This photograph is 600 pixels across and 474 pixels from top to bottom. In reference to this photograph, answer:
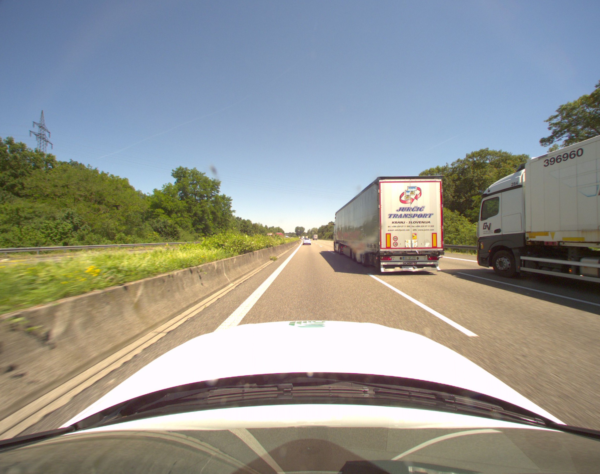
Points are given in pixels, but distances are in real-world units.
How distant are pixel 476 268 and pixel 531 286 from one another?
416cm

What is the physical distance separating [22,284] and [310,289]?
5.42m

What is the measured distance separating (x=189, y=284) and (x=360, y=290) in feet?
14.7

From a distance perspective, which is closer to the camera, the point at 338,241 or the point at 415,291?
the point at 415,291

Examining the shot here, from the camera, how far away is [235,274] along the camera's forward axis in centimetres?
839

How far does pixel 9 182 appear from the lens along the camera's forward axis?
44883 mm

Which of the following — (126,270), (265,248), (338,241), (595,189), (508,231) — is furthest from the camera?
(338,241)

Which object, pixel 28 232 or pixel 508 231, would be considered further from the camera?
pixel 28 232

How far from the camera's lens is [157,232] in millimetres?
43277

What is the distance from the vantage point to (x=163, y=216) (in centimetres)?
5013

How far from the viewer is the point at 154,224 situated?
43392 mm

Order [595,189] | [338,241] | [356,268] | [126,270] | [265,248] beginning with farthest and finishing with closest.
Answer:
[338,241] → [265,248] → [356,268] → [595,189] → [126,270]

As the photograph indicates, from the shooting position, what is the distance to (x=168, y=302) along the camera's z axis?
4407 millimetres

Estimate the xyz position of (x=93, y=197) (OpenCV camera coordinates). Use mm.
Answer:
(-32640, -5776, 34756)

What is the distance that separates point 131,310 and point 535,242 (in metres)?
10.6

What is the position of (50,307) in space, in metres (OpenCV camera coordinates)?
(-2.61, 0.73, 2.31)

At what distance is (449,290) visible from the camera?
615 cm

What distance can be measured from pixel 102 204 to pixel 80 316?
41.6m

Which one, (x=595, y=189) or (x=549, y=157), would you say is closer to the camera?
(x=595, y=189)

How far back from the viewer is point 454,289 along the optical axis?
6245 millimetres

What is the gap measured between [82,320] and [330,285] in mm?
5574

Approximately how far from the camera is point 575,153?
5934 millimetres

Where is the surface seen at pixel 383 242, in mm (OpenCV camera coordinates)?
(2976, 249, 8430)
